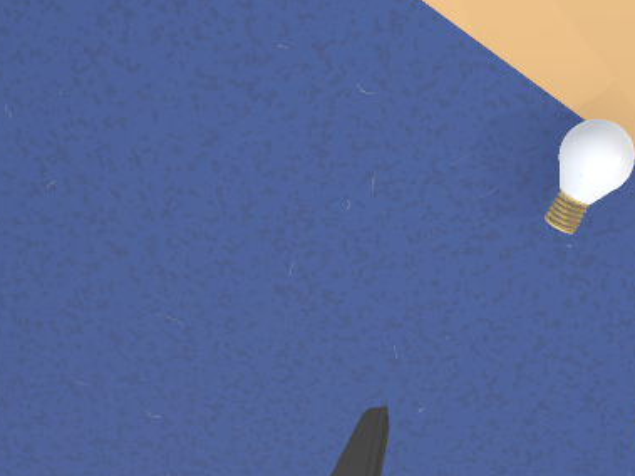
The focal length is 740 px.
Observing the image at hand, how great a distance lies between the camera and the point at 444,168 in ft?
0.846

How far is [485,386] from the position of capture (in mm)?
286

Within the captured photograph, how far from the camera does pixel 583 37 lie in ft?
0.761

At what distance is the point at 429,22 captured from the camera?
0.242 m

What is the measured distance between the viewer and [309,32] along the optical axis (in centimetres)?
25.2

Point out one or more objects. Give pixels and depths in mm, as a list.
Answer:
- bulb (588, 170): 223 mm
